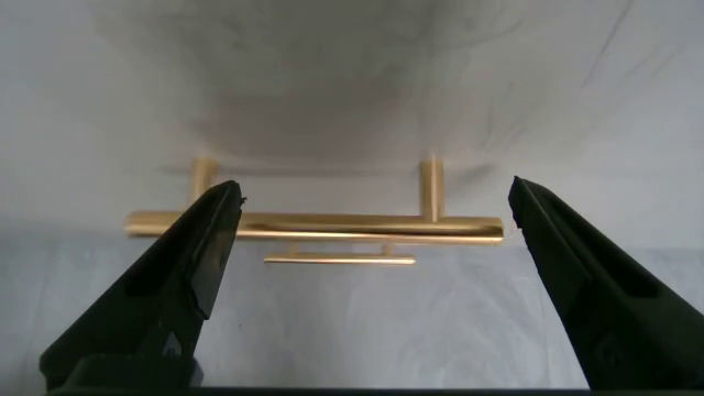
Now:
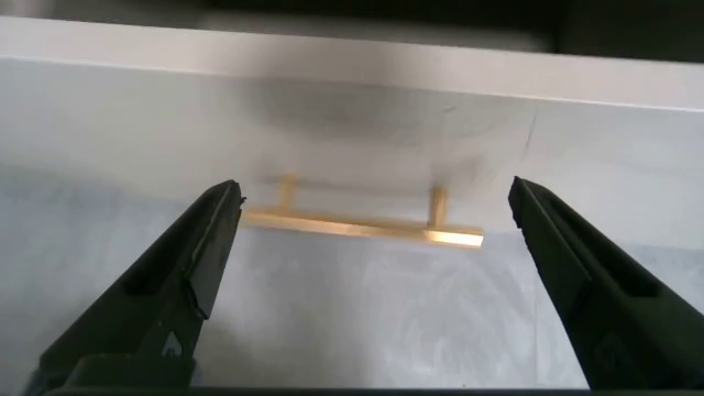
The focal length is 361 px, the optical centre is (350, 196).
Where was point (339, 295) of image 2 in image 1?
[321, 327]
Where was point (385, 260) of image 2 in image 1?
[371, 283]
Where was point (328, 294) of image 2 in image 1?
[309, 327]
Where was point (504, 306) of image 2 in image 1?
[509, 325]
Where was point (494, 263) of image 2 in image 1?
[495, 277]
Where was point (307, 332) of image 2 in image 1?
[288, 373]
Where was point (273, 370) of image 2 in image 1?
out of view
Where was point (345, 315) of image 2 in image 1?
[331, 350]
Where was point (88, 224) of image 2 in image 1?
[24, 268]
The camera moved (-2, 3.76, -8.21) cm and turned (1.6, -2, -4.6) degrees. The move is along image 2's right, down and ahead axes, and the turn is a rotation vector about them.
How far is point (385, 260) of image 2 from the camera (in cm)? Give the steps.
Match in image 1: (371, 283)
Lens distortion: small
Corrected for the turn = (371, 283) rotated by (-1.6, 2, 4.6) degrees = (376, 296)
Shift in y = 296 - 260 = 36 px
Pixels from centre = 296 - 196 = 100 px
Depth = (focal length * move down - pixels from centre * move ahead) / shift = (361 * 3.76 - 100 * (-8.21)) / 36 = (1357.36 - (-821)) / 36 = 2178.36 / 36 = 60.5 cm
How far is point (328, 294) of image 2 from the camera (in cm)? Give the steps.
Match in image 1: (309, 327)
Lens distortion: small
Corrected for the turn = (309, 327) rotated by (-1.6, 2, 4.6) degrees = (311, 335)
Shift in y = 335 - 294 = 41 px
Pixels from centre = 335 - 196 = 139 px
Depth = (focal length * move down - pixels from centre * move ahead) / shift = (361 * 3.76 - 139 * (-8.21)) / 41 = (1357.36 - (-1141.19)) / 41 = 2498.55 / 41 = 60.9 cm
